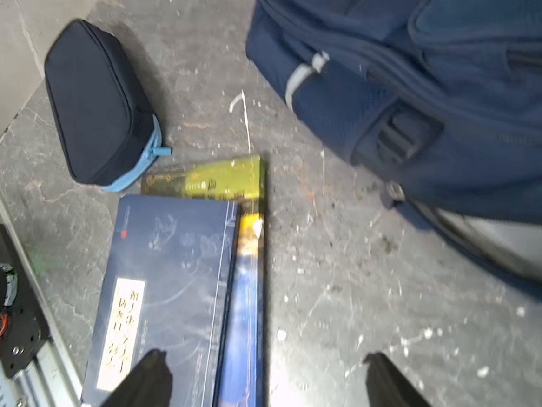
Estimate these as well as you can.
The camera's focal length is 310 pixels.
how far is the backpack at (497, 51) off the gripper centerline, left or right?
right: 0.111m
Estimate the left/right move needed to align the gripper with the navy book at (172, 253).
left: 0.098m
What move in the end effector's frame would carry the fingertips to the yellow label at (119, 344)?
left: 0.144m; down: 0.165m; forward: 0.136m
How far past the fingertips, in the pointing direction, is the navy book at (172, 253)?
roughly 0.178m
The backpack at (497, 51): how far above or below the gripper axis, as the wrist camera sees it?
up: 0.074m
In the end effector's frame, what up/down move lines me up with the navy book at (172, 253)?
down: 0.098m
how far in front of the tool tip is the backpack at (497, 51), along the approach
roughly 0.105m
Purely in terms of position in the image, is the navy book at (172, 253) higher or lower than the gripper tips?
higher
